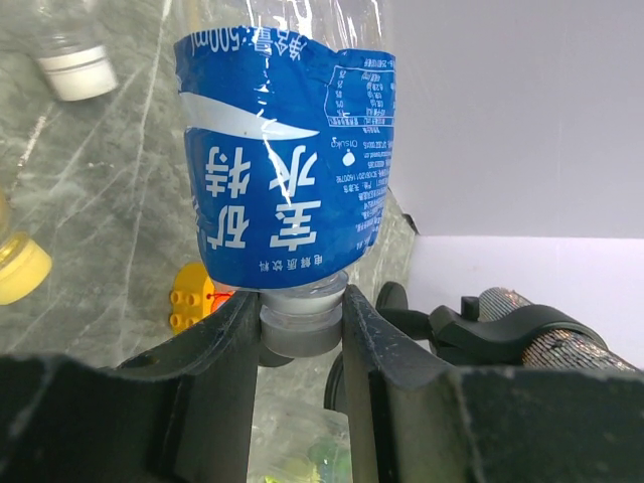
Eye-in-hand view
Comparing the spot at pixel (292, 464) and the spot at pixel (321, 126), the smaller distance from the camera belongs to the spot at pixel (321, 126).
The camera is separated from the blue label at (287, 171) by 9.3 cm.
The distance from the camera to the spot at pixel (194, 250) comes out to 29.6 cm.
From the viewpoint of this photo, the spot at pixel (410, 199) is 66.9 cm away.
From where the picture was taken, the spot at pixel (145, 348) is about 26.1 cm away.
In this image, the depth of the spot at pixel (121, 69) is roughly 24.4 cm.
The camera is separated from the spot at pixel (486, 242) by 70.4 cm.
